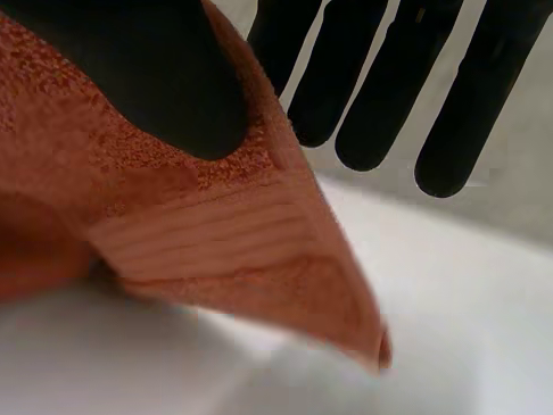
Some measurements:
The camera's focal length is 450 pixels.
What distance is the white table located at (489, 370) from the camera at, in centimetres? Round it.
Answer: Its depth is about 22 cm.
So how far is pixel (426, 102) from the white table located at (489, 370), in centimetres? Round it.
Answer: roughly 39 cm
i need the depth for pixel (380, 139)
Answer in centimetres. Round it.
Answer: 13 cm or so.
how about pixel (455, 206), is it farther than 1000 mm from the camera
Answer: no
